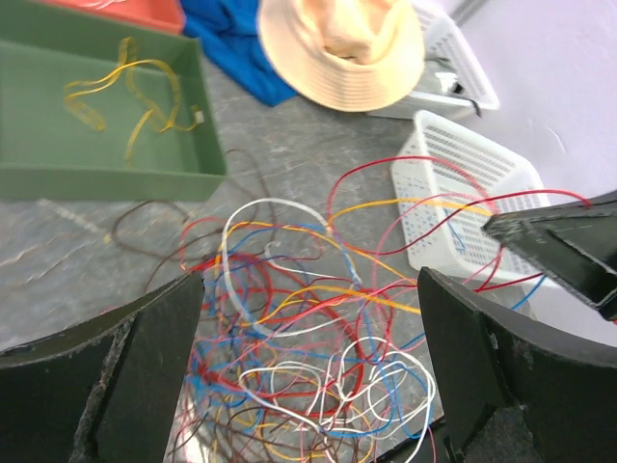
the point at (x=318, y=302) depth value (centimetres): 45.5
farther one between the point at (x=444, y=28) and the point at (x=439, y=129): point at (x=444, y=28)
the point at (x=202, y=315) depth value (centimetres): 37.5
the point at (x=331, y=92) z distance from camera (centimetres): 57.1
